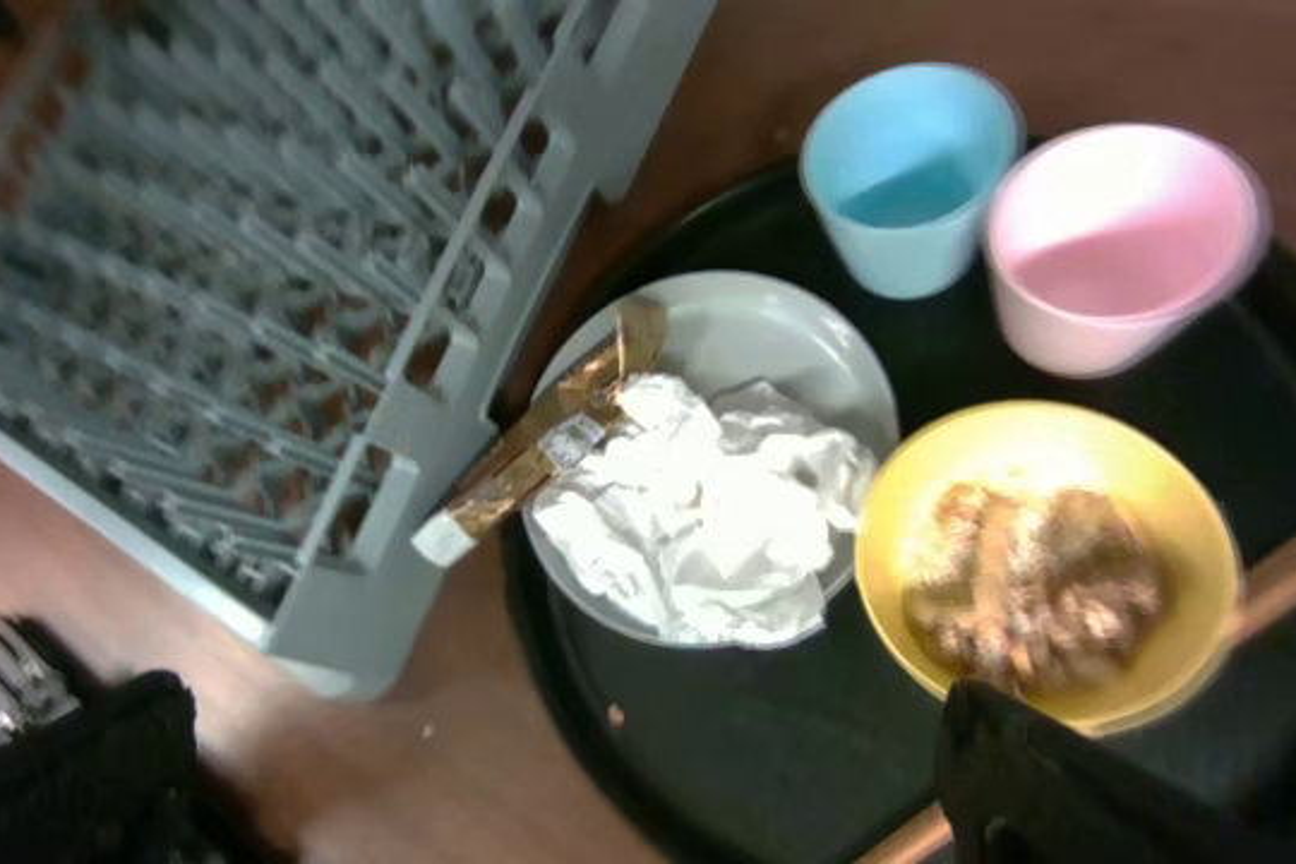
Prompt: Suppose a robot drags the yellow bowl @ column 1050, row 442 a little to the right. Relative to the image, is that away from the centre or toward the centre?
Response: away from the centre

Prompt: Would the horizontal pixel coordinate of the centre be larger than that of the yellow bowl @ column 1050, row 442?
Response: no

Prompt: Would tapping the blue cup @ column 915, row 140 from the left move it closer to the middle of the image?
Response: no

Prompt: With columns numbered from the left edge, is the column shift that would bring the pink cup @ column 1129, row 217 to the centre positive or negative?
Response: negative

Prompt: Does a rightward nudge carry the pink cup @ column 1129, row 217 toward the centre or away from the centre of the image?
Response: away from the centre

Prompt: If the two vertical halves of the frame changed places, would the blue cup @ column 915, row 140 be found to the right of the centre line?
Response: no

